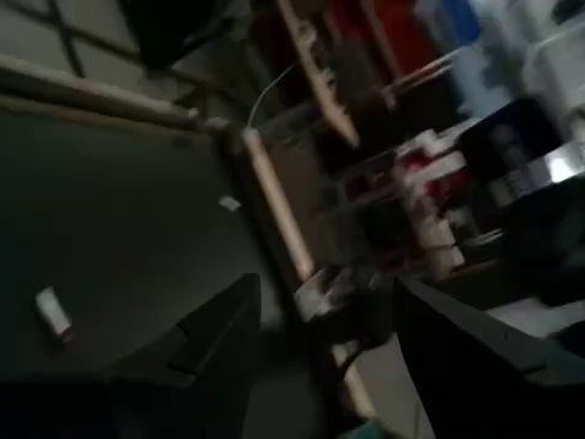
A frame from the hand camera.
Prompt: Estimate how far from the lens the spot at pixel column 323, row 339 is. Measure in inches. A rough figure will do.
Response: Somewhere near 25 inches.

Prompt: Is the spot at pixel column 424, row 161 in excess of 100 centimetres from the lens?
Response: yes

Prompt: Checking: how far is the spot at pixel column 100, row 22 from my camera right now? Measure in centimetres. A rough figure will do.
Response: 199 centimetres.

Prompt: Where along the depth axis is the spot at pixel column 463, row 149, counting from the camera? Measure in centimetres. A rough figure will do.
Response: Looks like 29 centimetres.

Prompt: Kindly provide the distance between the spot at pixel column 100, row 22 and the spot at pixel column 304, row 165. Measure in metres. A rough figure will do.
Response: Close to 2.26 metres.

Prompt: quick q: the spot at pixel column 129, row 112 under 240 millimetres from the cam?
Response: no

